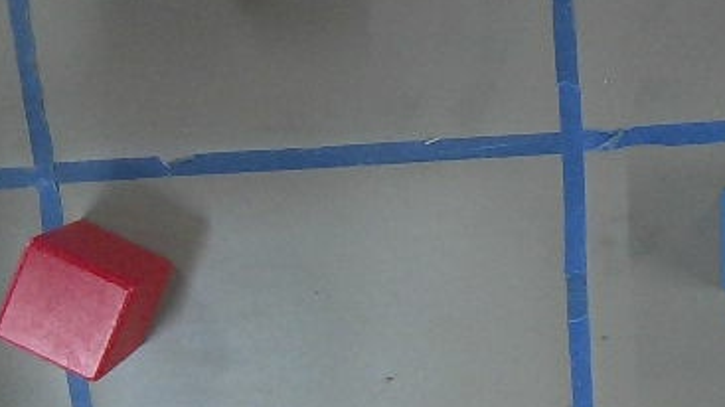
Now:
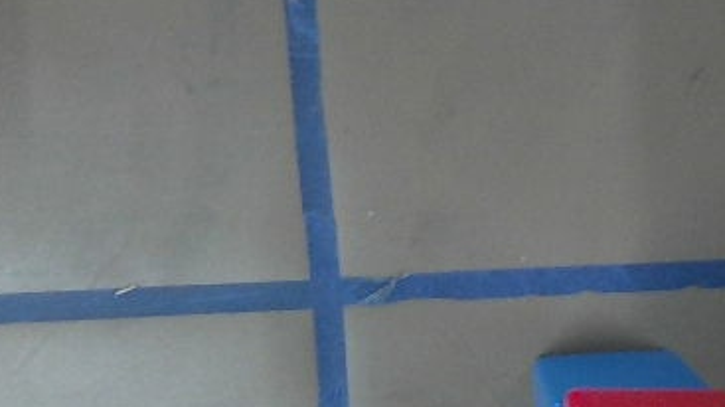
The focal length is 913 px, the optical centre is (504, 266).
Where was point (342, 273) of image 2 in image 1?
[584, 127]
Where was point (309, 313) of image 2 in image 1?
[559, 156]
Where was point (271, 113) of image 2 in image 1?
[536, 10]
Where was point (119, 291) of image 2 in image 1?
[427, 142]
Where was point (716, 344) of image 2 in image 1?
out of view
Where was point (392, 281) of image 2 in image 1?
[620, 132]
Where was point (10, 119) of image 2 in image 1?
[356, 18]
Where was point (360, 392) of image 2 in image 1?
[595, 215]
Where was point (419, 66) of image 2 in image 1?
out of view
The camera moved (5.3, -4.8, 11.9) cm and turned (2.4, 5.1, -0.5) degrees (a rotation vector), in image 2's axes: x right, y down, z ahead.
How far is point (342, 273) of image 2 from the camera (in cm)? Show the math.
Match in image 1: (584, 127)
Lens distortion: small
Corrected for the turn = (584, 127) rotated by (-2.4, -5.1, 0.5) degrees = (503, 167)
Shift in x = 503 - 342 = 161 px
Pixels from centre = 503 - 504 = -1 px
Depth = (focal length * move right - pixels from centre * move ahead) / shift = (913 * 5.3 - (-1) * 11.9) / 161 = (4838.9 - (-11.9)) / 161 = 4850.8 / 161 = 30.1 cm
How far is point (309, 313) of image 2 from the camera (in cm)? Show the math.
Match in image 1: (559, 156)
Lens distortion: small
Corrected for the turn = (559, 156) rotated by (-2.4, -5.1, 0.5) degrees = (478, 195)
Shift in x = 478 - 309 = 169 px
Pixels from centre = 478 - 504 = -26 px
Depth = (focal length * move right - pixels from centre * move ahead) / shift = (913 * 5.3 - (-26) * 11.9) / 169 = (4838.9 - (-309.4)) / 169 = 5148.3 / 169 = 30.5 cm
